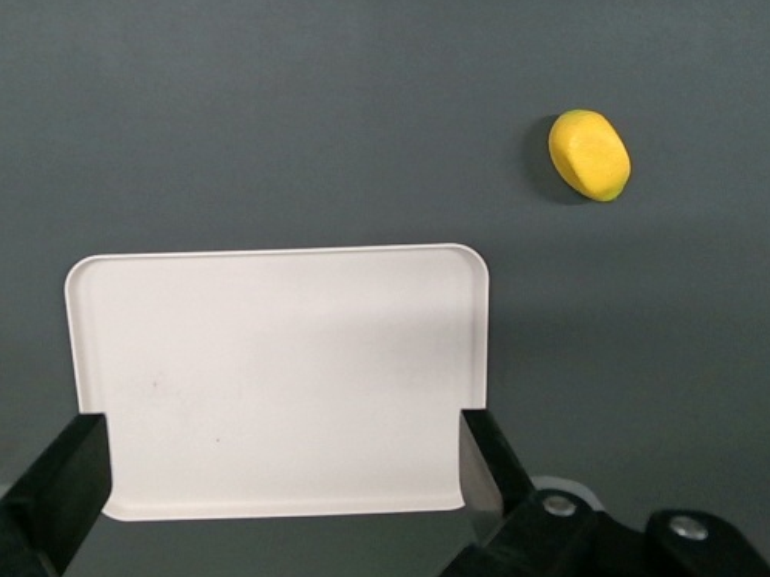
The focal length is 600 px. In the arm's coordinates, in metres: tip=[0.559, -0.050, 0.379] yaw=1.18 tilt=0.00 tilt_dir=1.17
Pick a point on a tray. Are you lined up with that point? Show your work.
Tray: at (277, 382)
Where the gripper would land: (306, 210)
Error right in the image ≈ -0.029 m
Error up in the image ≈ -0.162 m
Image right, in the arm's axes = (cos(yaw), sin(yaw)) = (cos(1.18), sin(1.18)) = (0.381, 0.925)
Image up, in the arm's axes = (-sin(yaw), cos(yaw)) = (-0.925, 0.381)
Move = error right × image right + error up × image up = -0.029 × (0.381, 0.925) + (-0.162) × (-0.925, 0.381) = (0.139, -0.089) m
New position = tip + move = (0.559, -0.050) + (0.139, -0.089) = (0.698, -0.139) m
Distance to move = √(0.139² + (-0.089)²) = 0.165 m
Lined up (within 0.02 m)? 0.165 ≥ 0.02, so no
